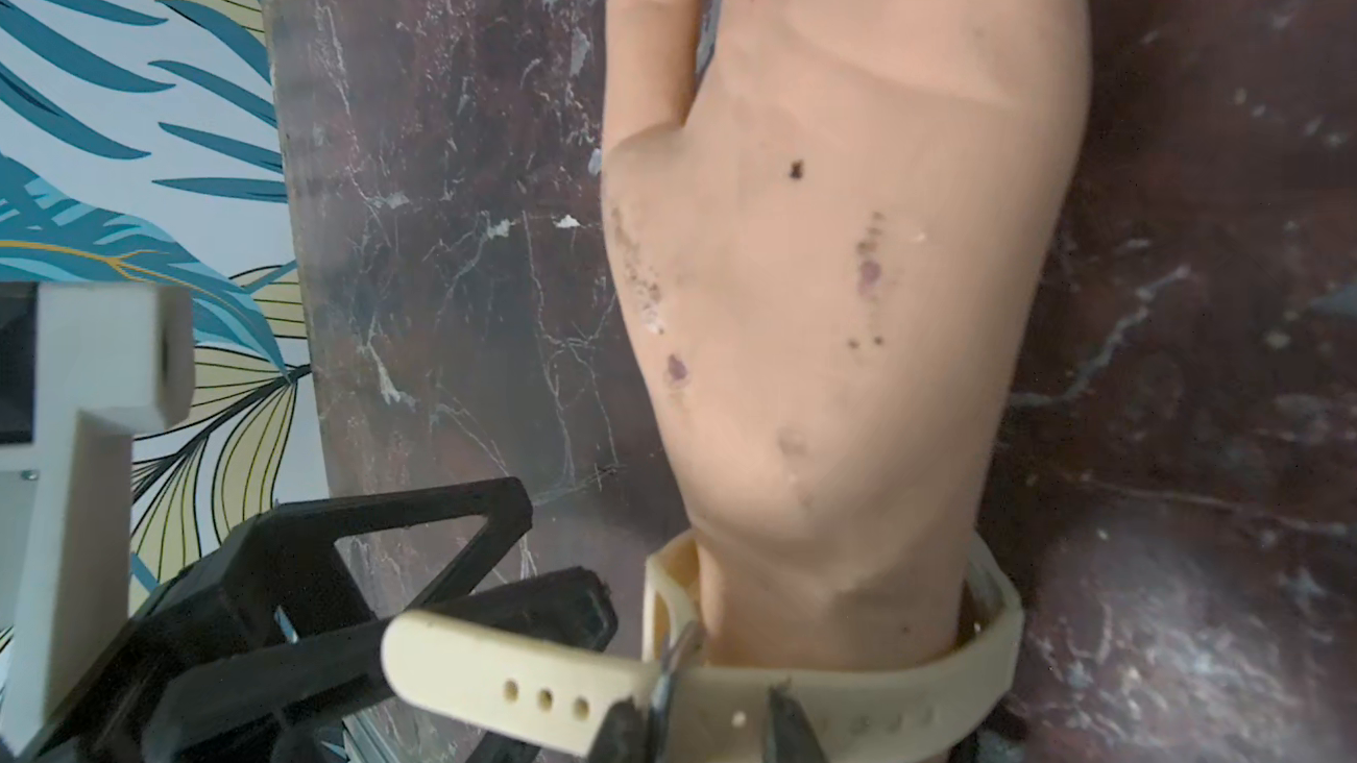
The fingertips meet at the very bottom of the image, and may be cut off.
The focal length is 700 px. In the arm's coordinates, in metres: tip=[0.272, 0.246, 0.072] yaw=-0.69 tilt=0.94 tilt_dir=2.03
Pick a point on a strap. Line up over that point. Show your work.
Strap: pixel (495, 677)
Going straight down, the gripper lands at: (702, 736)
Error right in the picture ≈ -0.022 m
Error up in the picture ≈ 0.005 m
Picture right, in the arm's axes = (cos(yaw), sin(yaw)) = (cos(-0.69), sin(-0.69)) = (0.771, -0.637)
Picture up, in the arm's axes = (-sin(yaw), cos(yaw)) = (0.637, 0.771)
Move = error right · picture right + error up · picture up = -0.022 · (0.771, -0.637) + 0.005 · (0.637, 0.771) = (-0.014, 0.018) m
New position = tip + move = (0.272, 0.246) + (-0.014, 0.018) = (0.258, 0.264) m
Distance to move = √((-0.014)² + 0.018²) = 0.023 m
Lined up already (within 0.02 m)? 0.023 ≥ 0.02, so no
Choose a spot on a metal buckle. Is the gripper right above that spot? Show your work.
Metal buckle: pixel (667, 672)
Going straight down, the gripper lands at: (702, 736)
Error right in the picture ≈ -0.004 m
Error up in the picture ≈ 0.007 m
Picture right, in the arm's axes = (cos(yaw), sin(yaw)) = (cos(-0.69), sin(-0.69)) = (0.771, -0.637)
Picture up, in the arm's axes = (-sin(yaw), cos(yaw)) = (0.637, 0.771)
Move = error right · picture right + error up · picture up = -0.004 · (0.771, -0.637) + 0.007 · (0.637, 0.771) = (0.001, 0.008) m
New position = tip + move = (0.272, 0.246) + (0.001, 0.008) = (0.273, 0.254) m
Distance to move = √(0.001² + 0.008²) = 0.008 m
Lined up (within 0.02 m)? 0.008 < 0.02, so yes
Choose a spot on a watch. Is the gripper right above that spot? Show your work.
Watch: pixel (903, 716)
Going straight down, the gripper lands at: (702, 736)
Error right in the picture ≈ 0.015 m
Error up in the picture ≈ 0.001 m
Picture right, in the arm's axes = (cos(yaw), sin(yaw)) = (cos(-0.69), sin(-0.69)) = (0.771, -0.637)
Picture up, in the arm's axes = (-sin(yaw), cos(yaw)) = (0.637, 0.771)
Move = error right · picture right + error up · picture up = 0.015 · (0.771, -0.637) + 0.001 · (0.637, 0.771) = (0.012, -0.009) m
New position = tip + move = (0.272, 0.246) + (0.012, -0.009) = (0.284, 0.237) m
Distance to move = √(0.012² + (-0.009)²) = 0.015 m
Lined up (within 0.02 m)? 0.015 < 0.02, so yes
